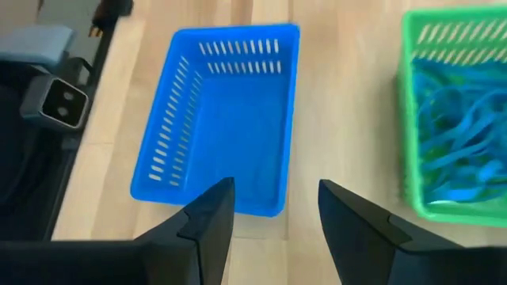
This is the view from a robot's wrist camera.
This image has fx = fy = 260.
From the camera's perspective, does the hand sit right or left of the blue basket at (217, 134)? right
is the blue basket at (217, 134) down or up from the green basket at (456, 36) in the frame down
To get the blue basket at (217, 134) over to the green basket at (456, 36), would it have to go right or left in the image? right
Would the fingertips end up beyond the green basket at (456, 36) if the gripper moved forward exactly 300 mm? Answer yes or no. Yes.
